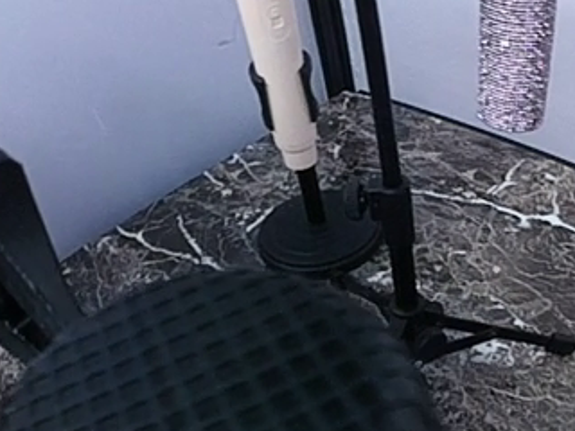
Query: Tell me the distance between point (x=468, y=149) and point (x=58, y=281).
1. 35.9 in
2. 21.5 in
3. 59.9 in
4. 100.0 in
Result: 2.
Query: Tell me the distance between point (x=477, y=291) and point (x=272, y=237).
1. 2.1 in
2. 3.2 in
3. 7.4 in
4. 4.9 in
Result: 3.
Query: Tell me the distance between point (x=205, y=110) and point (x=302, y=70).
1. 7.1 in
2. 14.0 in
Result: 2.
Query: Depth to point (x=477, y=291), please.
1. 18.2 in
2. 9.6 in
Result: 1.
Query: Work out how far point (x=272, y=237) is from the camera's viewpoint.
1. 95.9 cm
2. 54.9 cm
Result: 2.
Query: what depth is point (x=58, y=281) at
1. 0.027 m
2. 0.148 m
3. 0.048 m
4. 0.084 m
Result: 2.
